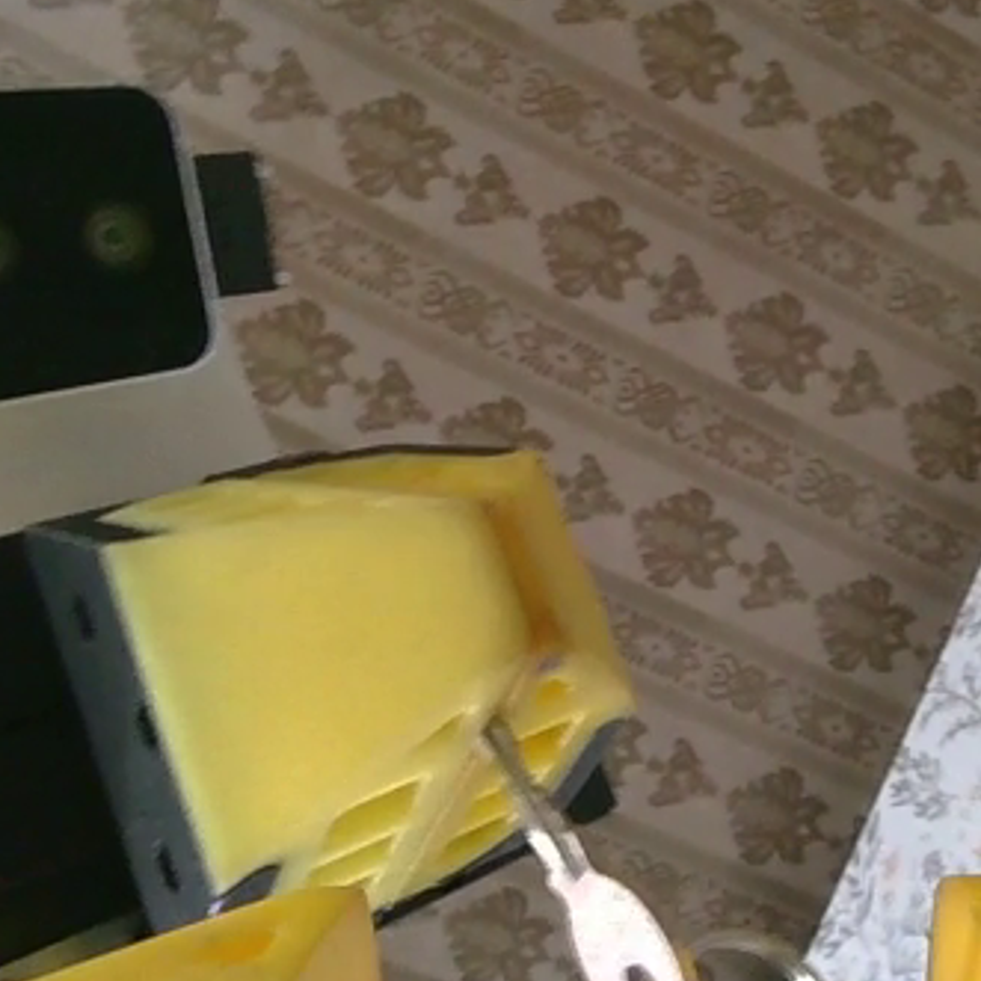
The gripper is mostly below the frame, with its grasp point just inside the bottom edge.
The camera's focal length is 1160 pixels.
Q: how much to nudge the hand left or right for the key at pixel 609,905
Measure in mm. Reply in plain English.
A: To be in line with the key at pixel 609,905, the fingertips should slide 4 millimeters to the left.
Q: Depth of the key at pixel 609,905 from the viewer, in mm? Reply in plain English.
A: From the lens, the key at pixel 609,905 is about 103 millimeters away.
